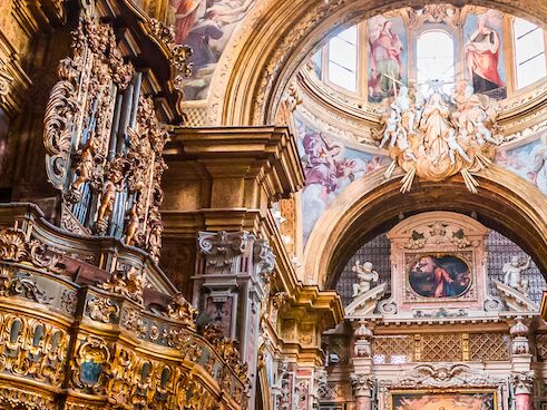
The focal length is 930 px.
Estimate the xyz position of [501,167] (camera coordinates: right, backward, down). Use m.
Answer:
(5.23, -20.89, -0.86)

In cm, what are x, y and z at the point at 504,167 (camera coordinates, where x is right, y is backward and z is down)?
(528, -2087, -86)

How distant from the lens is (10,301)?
6.97 metres

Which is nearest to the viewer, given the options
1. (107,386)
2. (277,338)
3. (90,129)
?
(107,386)

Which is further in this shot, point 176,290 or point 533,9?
point 533,9

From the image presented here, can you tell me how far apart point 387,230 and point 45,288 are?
16724 mm

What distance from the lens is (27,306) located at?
23.1ft

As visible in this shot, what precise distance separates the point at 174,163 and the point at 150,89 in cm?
149

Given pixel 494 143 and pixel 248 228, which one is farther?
pixel 494 143

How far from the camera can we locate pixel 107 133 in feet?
34.4

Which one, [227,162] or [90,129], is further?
[227,162]

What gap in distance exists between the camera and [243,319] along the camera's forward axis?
12.1m

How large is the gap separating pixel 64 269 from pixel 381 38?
15.5m

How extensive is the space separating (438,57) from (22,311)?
674 inches

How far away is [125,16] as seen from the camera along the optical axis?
10973mm

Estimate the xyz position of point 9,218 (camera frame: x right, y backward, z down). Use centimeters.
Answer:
(-230, -853, 12)

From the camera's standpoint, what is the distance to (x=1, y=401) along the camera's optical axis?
6.75m

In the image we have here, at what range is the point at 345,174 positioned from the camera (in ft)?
70.2

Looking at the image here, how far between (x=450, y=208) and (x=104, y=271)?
1538 cm

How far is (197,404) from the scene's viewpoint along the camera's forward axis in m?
8.36

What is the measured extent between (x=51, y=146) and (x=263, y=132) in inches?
169

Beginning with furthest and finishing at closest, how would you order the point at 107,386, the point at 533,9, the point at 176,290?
the point at 533,9 > the point at 176,290 > the point at 107,386

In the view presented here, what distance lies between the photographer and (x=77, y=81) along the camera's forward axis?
991cm
